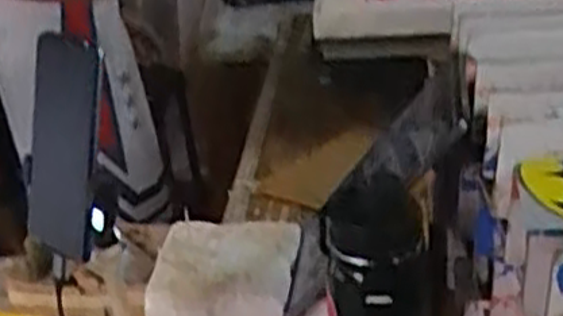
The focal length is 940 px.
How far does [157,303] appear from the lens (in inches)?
34.76

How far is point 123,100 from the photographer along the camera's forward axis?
1.793m

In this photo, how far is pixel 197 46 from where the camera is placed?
2821 mm

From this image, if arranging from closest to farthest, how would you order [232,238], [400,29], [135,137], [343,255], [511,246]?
[511,246] → [343,255] → [232,238] → [400,29] → [135,137]

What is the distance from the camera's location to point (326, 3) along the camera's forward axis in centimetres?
191.2

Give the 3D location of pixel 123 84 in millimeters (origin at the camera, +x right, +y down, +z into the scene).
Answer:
(-307, -143, 1826)

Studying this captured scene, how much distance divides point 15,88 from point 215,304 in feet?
3.072

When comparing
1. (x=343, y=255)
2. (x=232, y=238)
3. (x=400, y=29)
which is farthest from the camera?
(x=400, y=29)

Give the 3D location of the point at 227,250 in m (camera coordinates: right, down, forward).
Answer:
(-0.055, 0.094, 0.960)

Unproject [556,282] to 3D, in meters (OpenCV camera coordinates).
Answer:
(0.142, 0.065, 0.498)

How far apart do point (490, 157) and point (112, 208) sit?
0.302 meters

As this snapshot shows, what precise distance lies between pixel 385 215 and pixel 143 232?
1.498 ft

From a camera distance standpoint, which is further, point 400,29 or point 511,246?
point 400,29

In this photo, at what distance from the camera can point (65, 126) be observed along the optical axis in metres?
0.711

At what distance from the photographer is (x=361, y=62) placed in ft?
5.216

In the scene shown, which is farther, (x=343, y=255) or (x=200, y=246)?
(x=200, y=246)

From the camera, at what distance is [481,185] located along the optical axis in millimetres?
772

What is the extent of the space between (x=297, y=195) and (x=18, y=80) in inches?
23.95

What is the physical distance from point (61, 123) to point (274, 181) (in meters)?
0.780

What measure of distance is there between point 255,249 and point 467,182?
0.795ft

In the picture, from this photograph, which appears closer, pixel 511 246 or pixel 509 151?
pixel 511 246

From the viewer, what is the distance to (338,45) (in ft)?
5.465

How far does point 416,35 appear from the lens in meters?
1.401
